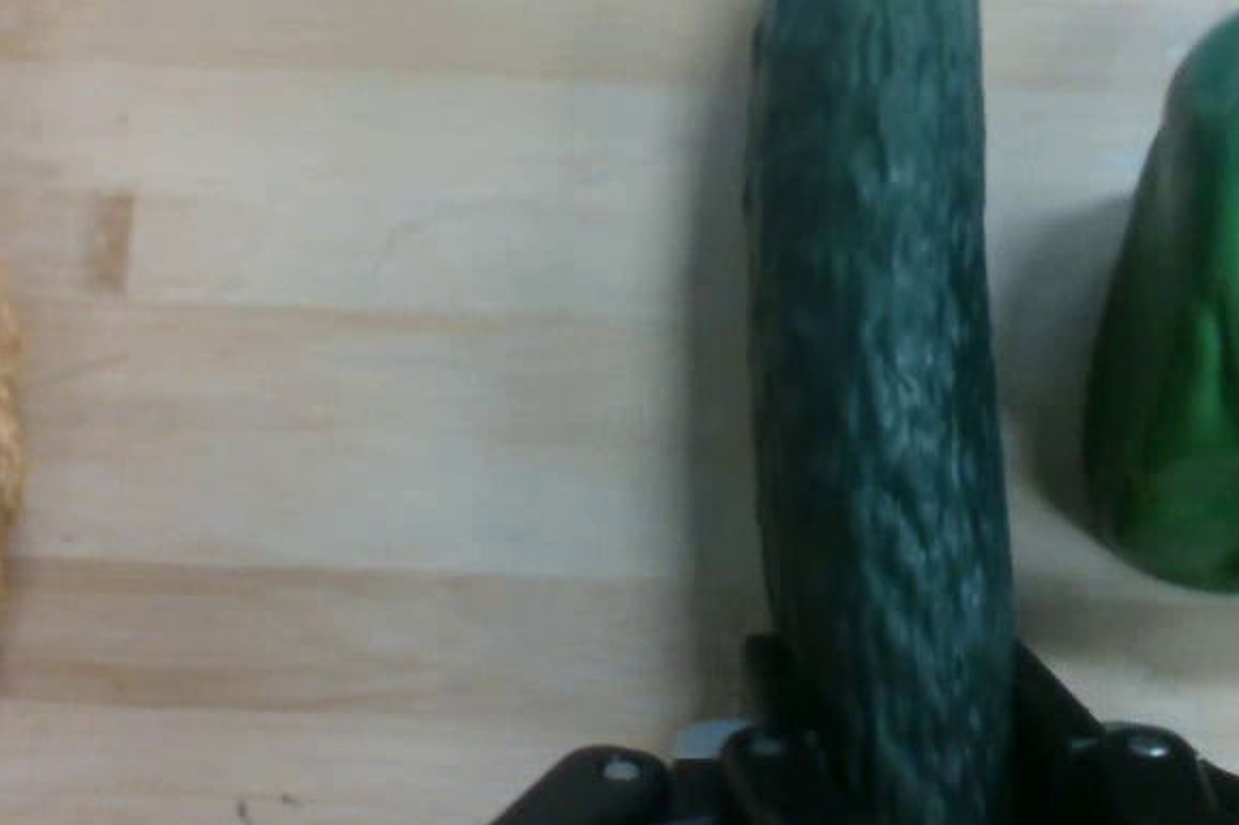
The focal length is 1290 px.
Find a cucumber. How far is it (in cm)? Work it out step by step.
Pixel: (884, 451)
Edges: (755, 435), (997, 422)
Size in pixels = sqrt((997 - 755)^2 + (435 - 422)^2) = 242 px
True size ≈ 3.1 cm
Depth = focal length * true size / size in pixels = 1290 * 3.1 / 242 = 16.5 cm
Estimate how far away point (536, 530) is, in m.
0.218
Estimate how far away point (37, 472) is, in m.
0.221
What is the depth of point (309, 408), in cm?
22.3
